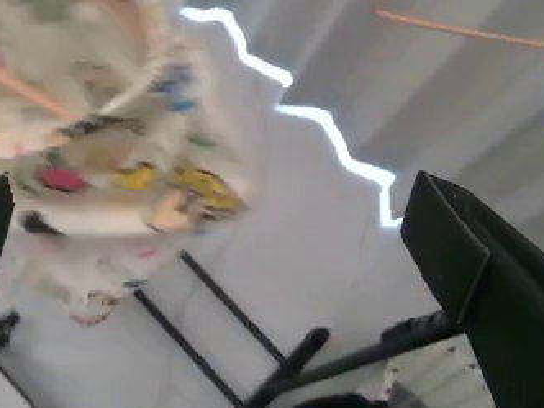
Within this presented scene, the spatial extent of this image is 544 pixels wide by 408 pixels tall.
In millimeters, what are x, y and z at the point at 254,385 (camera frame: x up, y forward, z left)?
(-378, 1119, 41)

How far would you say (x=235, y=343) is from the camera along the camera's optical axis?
3.754ft

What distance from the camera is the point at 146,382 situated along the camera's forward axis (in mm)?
1030

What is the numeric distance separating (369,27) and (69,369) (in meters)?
1.028

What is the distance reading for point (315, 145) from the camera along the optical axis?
1485 mm

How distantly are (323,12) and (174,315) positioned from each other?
84.3 centimetres

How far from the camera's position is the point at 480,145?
50.31 inches

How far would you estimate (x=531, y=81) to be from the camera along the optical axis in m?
1.165

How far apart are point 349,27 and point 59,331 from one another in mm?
978

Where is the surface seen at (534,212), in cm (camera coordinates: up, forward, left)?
(-1.7, 128.3, -56.2)

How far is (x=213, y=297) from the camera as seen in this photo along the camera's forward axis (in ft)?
3.836

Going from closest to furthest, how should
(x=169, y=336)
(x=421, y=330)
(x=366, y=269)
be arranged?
(x=421, y=330) < (x=169, y=336) < (x=366, y=269)

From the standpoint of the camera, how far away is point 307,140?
1481 mm

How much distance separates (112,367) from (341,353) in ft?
1.699

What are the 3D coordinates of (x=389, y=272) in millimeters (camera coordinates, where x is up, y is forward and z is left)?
(-169, 1397, -279)

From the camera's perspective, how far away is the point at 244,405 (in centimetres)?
107.6

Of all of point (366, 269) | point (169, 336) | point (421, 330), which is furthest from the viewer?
point (366, 269)

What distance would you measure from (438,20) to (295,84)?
419 mm

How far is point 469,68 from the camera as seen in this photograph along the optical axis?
1.235 meters

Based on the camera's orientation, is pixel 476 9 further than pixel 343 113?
No

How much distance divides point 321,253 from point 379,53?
50.8 centimetres

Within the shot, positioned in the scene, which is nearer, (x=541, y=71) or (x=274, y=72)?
(x=541, y=71)

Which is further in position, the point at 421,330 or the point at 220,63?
the point at 220,63
